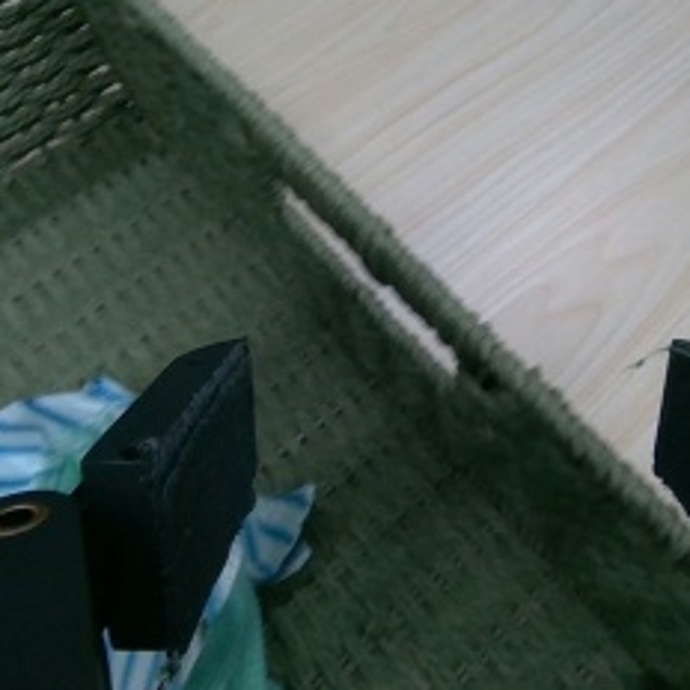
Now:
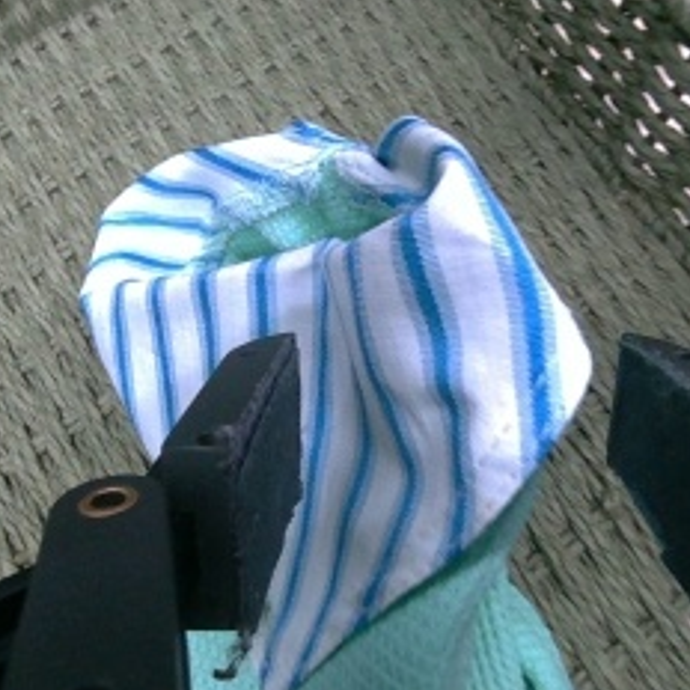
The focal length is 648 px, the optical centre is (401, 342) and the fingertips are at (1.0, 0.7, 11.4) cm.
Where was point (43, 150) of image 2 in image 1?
out of view
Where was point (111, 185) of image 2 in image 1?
out of view
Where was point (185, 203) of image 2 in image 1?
[22, 440]
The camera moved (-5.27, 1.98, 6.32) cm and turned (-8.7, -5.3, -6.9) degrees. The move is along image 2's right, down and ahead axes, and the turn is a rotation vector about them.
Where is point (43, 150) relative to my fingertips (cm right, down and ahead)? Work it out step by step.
Same point in image 1: out of view, so can't triangulate
Depth ≈ 20.7 cm
Right of the camera ≈ -11.6 cm
Down from the camera ≈ -6.2 cm
From the fingertips = (right, down, depth) - fingertips = (-11.6, -6.2, 20.7) - (1.0, 0.7, 11.4) = (-12.6, -6.9, 9.3) cm
Would the fingertips close on that exact spot? no
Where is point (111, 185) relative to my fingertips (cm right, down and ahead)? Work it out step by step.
Same point in image 1: out of view, so can't triangulate
Depth ≈ 20.2 cm
Right of the camera = (x - centre x) * depth / focal length = (111 - 401) * 20.2 / 648 = -9.0 cm
Down from the camera = (y - centre y) * depth / focal length = (185 - 342) * 20.2 / 648 = -4.9 cm
From the fingertips = (right, down, depth) - fingertips = (-9.0, -4.9, 20.2) - (1.0, 0.7, 11.4) = (-10.0, -5.6, 8.8) cm
Would the fingertips close on that exact spot? no
